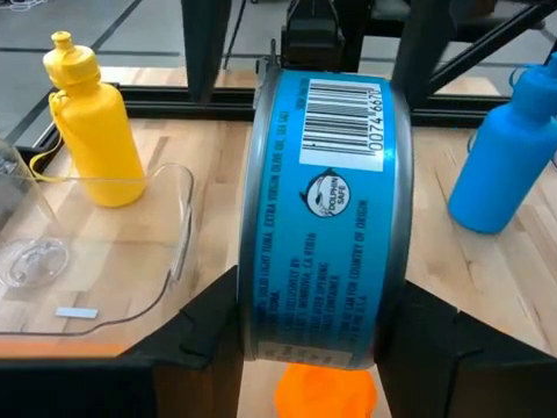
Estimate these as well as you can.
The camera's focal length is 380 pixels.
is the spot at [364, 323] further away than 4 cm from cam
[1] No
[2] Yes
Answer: [2]
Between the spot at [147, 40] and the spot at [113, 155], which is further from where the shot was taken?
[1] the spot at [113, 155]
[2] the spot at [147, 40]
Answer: [2]
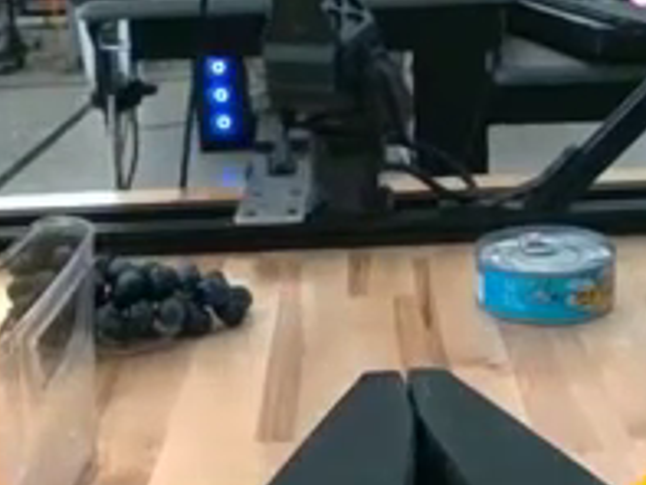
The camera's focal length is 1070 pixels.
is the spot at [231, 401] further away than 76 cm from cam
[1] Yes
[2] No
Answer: [2]
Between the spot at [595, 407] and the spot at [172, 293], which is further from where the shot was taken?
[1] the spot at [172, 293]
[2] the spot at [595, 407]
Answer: [1]
